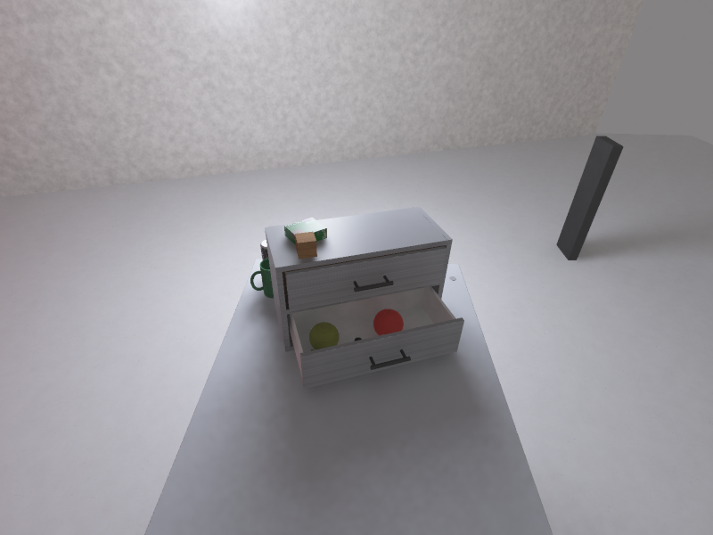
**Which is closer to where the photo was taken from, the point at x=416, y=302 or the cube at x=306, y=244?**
The cube at x=306, y=244 is in front.

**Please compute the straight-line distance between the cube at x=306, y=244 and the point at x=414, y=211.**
It's about 386 mm.

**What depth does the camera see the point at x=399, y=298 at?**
Around 1156 mm.

